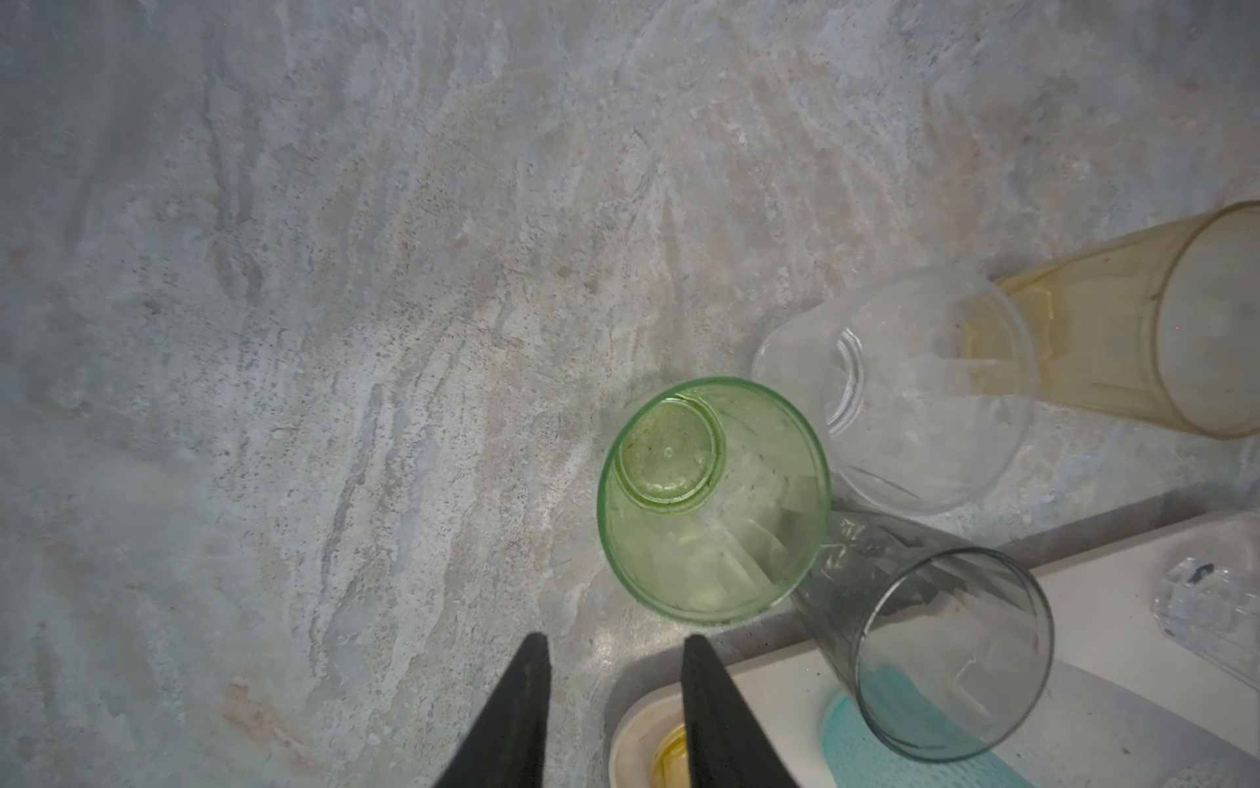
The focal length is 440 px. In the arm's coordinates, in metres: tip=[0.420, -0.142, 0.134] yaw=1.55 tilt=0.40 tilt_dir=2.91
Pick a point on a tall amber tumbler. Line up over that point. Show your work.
Tall amber tumbler: pixel (1139, 313)
Going straight down, the gripper lands at: (610, 569)
Gap right in the image ≈ 0.177 m
Gap up in the image ≈ 0.074 m
Image right, in the arm's axes = (cos(yaw), sin(yaw)) = (cos(1.55), sin(1.55)) = (0.021, 1.000)
Image up, in the arm's axes = (-sin(yaw), cos(yaw)) = (-1.000, 0.021)
Move = gap right · image right + gap up · image up = 0.177 · (0.021, 1.000) + 0.074 · (-1.000, 0.021) = (-0.070, 0.179) m
New position = tip + move = (0.420, -0.142) + (-0.070, 0.179) = (0.350, 0.037) m
Distance to move = √((-0.070)² + 0.179²) = 0.192 m
Lined up already (within 0.02 m)? 0.192 ≥ 0.02, so no
